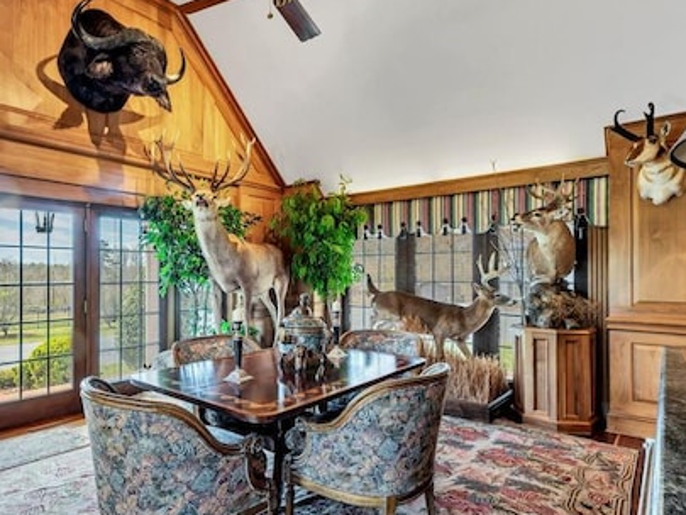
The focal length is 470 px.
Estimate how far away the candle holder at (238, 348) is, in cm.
260.2
